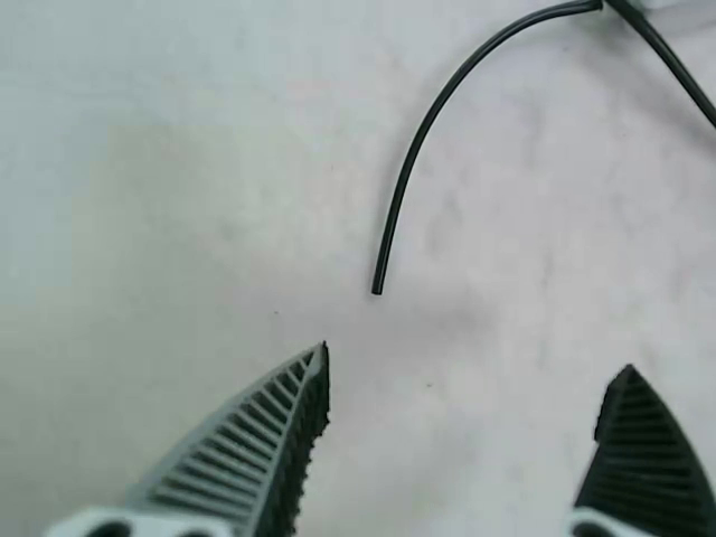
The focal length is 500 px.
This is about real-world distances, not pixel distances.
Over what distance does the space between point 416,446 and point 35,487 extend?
0.134 m

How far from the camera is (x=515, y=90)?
173mm

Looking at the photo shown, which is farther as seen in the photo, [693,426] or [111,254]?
[111,254]

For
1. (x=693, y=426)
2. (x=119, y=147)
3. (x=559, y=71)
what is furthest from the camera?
(x=119, y=147)

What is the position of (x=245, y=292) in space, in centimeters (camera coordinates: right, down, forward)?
(-4.0, 0.8, 17.6)

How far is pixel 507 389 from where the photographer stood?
0.517 ft

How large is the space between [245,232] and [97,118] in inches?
3.05

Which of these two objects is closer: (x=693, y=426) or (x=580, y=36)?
(x=693, y=426)

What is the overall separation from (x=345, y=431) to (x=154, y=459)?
66mm

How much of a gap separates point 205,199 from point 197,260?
0.88 inches

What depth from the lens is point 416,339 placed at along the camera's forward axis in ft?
0.539

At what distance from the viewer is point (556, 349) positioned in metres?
0.157

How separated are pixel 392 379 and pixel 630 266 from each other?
0.082 meters

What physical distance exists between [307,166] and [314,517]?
117 millimetres

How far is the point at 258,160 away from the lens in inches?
7.22

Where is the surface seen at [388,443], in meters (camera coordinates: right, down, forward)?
(0.009, 0.056, 0.160)

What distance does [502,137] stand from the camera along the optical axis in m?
0.171

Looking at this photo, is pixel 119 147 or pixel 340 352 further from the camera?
pixel 119 147

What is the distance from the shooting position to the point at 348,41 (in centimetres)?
18.6

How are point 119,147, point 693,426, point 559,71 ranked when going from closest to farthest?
point 693,426 → point 559,71 → point 119,147

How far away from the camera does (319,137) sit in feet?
0.594

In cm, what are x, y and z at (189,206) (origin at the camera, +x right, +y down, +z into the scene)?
(-6.2, -2.3, 18.5)

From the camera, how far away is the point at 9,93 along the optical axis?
20.5 cm
